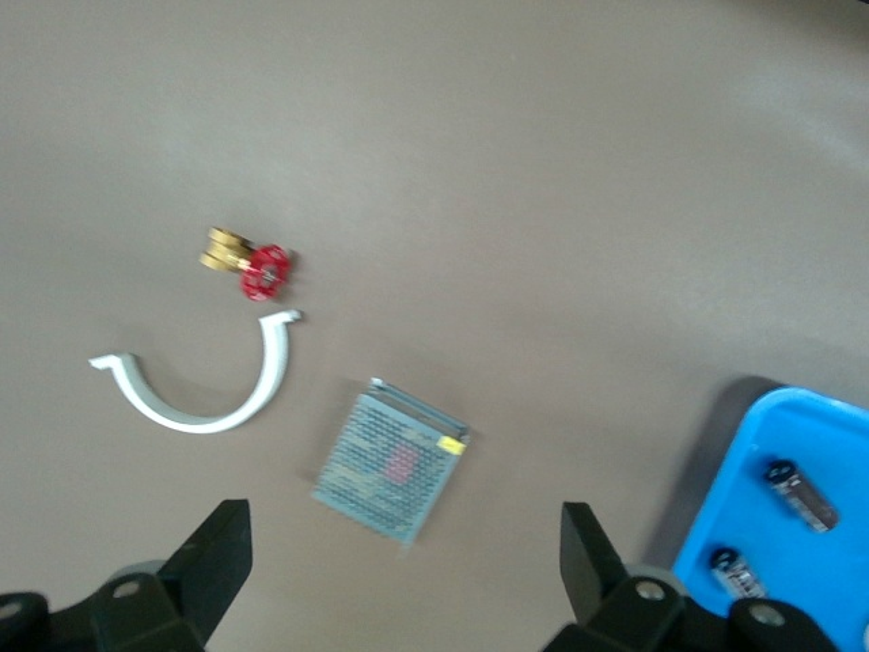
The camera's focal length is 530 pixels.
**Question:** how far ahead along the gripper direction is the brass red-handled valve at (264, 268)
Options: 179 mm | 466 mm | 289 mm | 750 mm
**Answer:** 289 mm

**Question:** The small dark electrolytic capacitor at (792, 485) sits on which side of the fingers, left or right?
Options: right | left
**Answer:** right

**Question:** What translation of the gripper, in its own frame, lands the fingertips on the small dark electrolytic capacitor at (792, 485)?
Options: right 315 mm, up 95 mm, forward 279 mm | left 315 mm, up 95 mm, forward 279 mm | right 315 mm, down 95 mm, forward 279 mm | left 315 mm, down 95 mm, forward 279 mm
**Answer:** right 315 mm, down 95 mm, forward 279 mm

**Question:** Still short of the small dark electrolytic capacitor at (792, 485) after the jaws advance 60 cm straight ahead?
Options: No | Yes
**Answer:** No

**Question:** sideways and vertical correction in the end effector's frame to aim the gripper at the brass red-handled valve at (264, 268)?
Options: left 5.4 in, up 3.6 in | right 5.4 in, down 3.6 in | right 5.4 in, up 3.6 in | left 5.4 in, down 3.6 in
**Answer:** left 5.4 in, up 3.6 in

